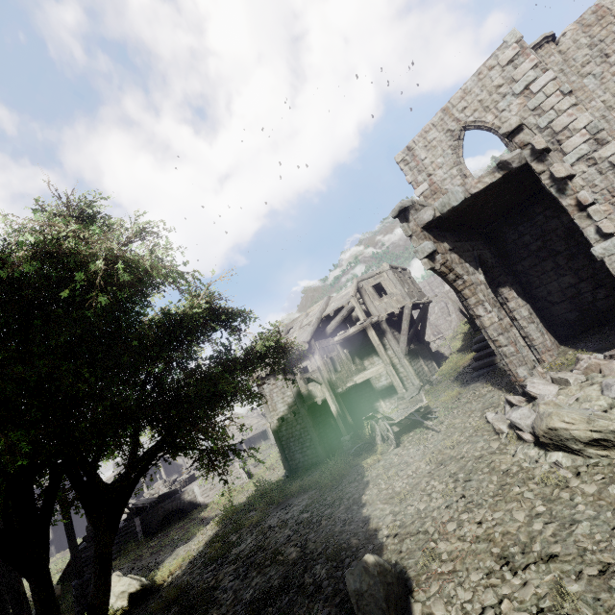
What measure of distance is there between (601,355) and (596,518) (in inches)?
228

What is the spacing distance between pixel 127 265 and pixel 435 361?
80.2ft

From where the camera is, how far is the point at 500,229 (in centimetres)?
1273

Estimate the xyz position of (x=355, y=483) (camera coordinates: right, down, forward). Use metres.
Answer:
(1.63, 6.04, 10.53)

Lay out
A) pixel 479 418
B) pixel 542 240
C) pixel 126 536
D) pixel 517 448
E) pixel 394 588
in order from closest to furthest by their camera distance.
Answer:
pixel 394 588 → pixel 517 448 → pixel 479 418 → pixel 542 240 → pixel 126 536

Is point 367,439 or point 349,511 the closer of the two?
point 349,511

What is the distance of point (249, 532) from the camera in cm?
1196

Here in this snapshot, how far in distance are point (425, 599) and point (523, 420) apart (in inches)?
165

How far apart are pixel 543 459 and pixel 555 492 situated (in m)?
0.98

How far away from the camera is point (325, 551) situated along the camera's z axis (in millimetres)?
6914

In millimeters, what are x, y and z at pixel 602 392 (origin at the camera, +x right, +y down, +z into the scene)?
(5844, 1687, 6102)

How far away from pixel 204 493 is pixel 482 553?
83.4 feet

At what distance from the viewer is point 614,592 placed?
11.0 ft

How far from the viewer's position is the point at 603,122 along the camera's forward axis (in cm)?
1027

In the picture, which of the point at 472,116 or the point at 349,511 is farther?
the point at 472,116

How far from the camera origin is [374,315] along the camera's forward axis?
2016 cm

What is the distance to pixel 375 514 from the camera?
7727mm

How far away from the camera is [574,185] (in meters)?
7.58

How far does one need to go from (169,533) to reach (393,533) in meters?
21.0

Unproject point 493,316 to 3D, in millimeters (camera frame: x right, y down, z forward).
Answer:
(5522, 271, 9133)

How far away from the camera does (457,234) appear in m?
10.9

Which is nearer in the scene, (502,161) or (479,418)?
(502,161)

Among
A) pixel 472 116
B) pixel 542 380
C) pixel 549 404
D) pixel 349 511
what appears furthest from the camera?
pixel 472 116
